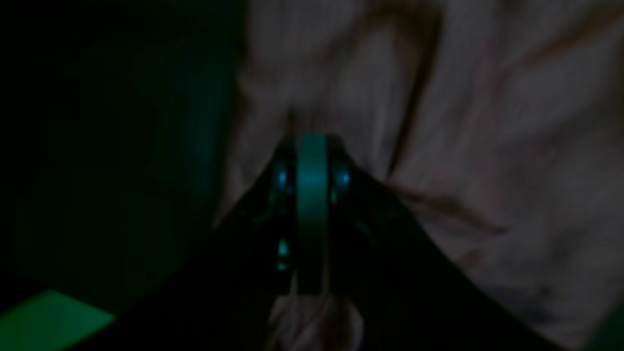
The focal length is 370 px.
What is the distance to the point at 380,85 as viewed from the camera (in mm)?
167

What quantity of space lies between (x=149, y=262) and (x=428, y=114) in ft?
0.611

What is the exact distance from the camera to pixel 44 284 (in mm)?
260

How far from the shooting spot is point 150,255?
0.229 metres

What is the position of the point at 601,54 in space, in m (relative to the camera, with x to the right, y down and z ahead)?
(0.113, -0.048, 0.144)

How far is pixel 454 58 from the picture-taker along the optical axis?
0.156 m

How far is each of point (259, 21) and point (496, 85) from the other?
0.108m

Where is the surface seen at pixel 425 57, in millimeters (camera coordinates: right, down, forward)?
(48, -50, 159)

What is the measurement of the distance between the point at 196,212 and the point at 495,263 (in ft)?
0.527

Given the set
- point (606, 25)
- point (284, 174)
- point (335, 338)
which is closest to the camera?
point (284, 174)

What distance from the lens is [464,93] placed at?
0.159 m

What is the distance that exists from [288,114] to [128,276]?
155mm

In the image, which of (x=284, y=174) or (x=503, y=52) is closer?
(x=284, y=174)

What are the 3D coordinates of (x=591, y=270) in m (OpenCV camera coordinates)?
(0.131, 0.045, 0.168)

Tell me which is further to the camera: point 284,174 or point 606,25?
point 606,25

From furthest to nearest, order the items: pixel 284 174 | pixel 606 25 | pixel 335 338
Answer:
pixel 335 338 → pixel 606 25 → pixel 284 174

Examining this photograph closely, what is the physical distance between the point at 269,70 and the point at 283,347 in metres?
0.147

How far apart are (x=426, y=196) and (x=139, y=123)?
0.156 meters

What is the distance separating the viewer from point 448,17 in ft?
0.502

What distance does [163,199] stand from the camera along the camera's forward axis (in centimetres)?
21.4

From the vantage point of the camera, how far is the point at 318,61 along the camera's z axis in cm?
17.1

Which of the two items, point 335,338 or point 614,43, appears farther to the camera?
point 335,338

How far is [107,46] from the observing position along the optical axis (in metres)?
0.195
